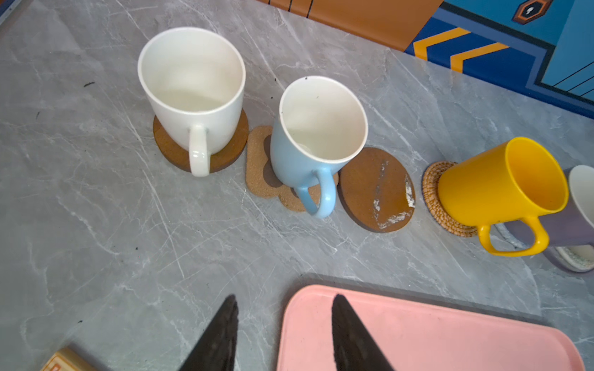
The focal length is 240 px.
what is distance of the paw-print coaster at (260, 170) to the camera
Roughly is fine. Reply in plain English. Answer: I'd say 0.29 metres.
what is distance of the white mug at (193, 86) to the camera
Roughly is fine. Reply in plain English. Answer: I'd say 0.24 metres.
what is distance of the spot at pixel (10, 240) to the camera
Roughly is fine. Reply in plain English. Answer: I'd say 0.21 metres.
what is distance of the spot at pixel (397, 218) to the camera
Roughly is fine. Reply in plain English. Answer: I'd say 0.32 metres.
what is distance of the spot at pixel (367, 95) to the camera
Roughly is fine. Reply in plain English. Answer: I'd say 0.39 metres.
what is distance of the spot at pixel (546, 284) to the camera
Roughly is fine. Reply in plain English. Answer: I'd say 0.36 metres.
